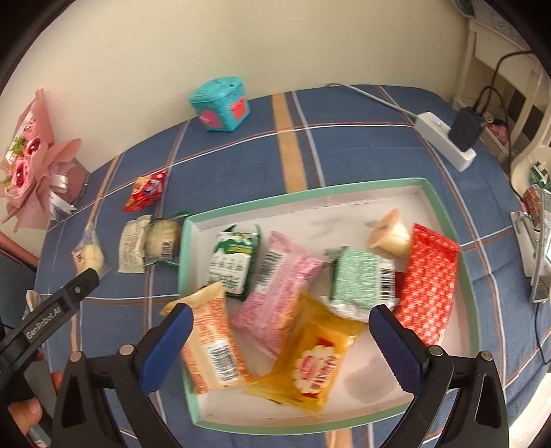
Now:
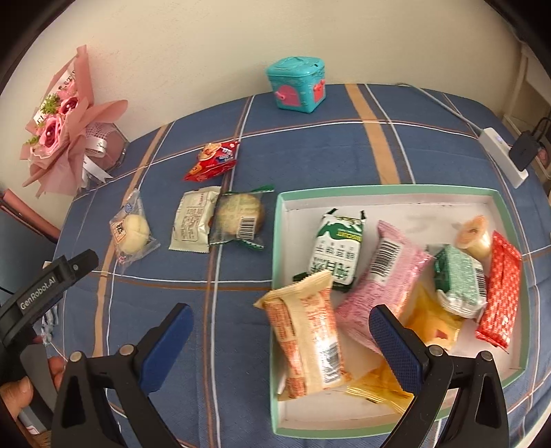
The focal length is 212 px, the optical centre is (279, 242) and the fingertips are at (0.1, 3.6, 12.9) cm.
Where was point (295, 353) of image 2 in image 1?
[189, 353]
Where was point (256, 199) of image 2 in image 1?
[174, 224]
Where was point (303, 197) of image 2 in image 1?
[207, 218]
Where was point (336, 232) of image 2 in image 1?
[228, 248]
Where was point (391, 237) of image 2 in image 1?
[277, 247]
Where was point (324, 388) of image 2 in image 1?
[224, 386]
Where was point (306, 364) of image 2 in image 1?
[199, 363]
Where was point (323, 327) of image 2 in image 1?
[210, 332]
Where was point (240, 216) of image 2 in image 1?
[162, 240]
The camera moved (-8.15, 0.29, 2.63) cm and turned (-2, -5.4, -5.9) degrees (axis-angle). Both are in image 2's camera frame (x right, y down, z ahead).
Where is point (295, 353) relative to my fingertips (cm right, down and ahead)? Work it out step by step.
In image 1: (189, 353)
Lens distortion: too large to triangulate
Depth ≈ 13.3 cm
Right of the camera ≈ 1.1 cm
Down from the camera ≈ 7.7 cm
Offset = (right, down, depth) - fingertips = (1.1, 7.7, 13.3) - (0.1, 3.6, 12.9) = (1.0, 4.1, 0.4) cm
Is that point where the fingertips would close? no
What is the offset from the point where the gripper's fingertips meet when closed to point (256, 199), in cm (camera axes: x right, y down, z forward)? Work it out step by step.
In image 1: (174, 224)
Lens distortion: too large to triangulate
Depth ≈ 22.7 cm
Right of the camera = (x - centre x) · depth / focal length = (256 - 279) · 22.7 / 212 = -2.5 cm
Down from the camera = (y - centre y) · depth / focal length = (199 - 242) · 22.7 / 212 = -4.6 cm
Offset = (right, down, depth) - fingertips = (-2.5, -4.6, 22.7) - (0.1, 3.6, 12.9) = (-2.6, -8.2, 9.8) cm
Is that point where the fingertips would close? no
